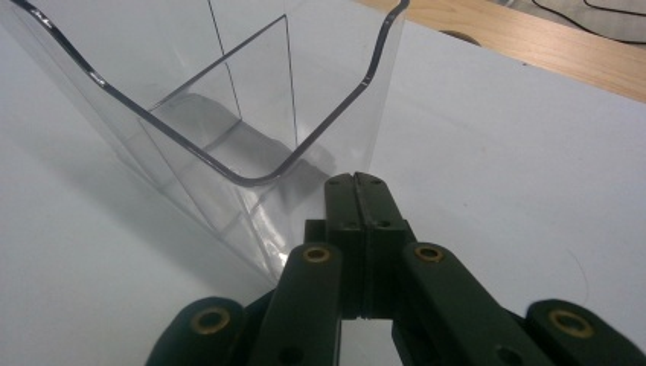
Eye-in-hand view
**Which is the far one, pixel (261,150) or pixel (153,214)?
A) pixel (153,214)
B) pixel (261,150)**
B)

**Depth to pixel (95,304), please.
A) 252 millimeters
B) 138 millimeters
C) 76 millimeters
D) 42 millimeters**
B)

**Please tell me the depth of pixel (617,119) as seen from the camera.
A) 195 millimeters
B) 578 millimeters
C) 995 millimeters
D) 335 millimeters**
A)

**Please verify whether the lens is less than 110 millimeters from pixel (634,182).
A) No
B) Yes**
A)

